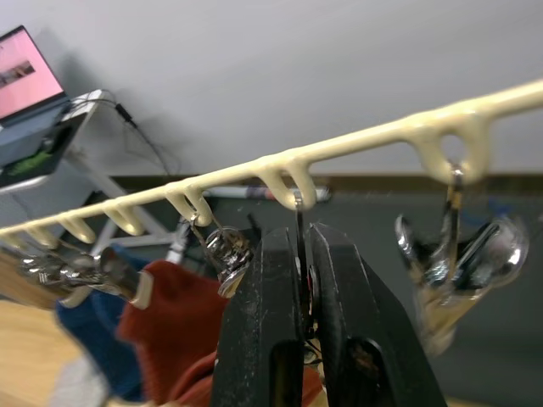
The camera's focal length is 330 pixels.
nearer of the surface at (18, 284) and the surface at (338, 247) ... the surface at (338, 247)
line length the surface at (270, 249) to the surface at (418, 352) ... 3.7 cm
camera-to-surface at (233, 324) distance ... 6.5 cm
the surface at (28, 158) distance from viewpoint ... 94.5 cm
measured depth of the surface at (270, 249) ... 8.0 cm
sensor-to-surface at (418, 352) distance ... 6.0 cm
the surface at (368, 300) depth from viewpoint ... 6.6 cm
